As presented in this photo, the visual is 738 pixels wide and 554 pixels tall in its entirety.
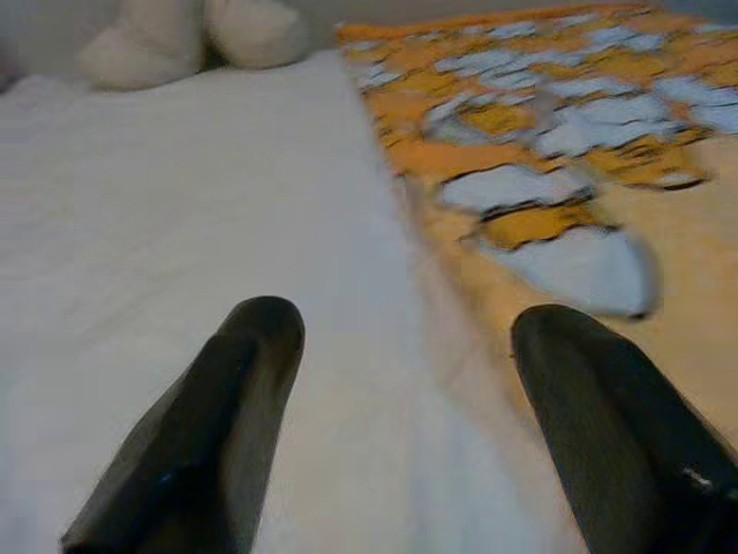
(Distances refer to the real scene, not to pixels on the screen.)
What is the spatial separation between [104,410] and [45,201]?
0.382 meters

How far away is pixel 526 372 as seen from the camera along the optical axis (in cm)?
10.2

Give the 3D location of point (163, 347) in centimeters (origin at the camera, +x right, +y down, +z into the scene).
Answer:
(-15.1, 5.1, 33.4)

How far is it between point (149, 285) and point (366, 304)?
19.2cm

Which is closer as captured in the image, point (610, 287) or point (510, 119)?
point (610, 287)

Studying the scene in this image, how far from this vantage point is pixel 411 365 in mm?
300

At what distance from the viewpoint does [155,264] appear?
42.3 cm

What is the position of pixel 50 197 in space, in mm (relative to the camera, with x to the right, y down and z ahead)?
(-391, -96, 560)

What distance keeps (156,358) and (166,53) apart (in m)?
0.842

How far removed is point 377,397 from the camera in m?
0.282

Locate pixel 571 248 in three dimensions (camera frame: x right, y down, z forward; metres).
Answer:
(0.150, -0.022, 0.354)

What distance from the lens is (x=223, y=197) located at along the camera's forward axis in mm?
517

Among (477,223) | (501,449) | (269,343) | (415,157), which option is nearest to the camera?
(269,343)

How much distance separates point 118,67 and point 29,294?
694mm

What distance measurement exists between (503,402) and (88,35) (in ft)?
4.100

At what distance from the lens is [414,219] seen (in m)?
0.432

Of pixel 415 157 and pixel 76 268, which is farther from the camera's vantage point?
pixel 415 157

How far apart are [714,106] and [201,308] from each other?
2.078 ft

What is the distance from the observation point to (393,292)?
0.358m

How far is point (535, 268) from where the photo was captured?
0.344 m

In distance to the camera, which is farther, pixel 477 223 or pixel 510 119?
pixel 510 119

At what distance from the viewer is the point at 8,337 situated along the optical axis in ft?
1.174

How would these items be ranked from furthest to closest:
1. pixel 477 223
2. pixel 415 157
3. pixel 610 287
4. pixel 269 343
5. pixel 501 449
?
pixel 415 157 > pixel 477 223 > pixel 610 287 > pixel 501 449 > pixel 269 343
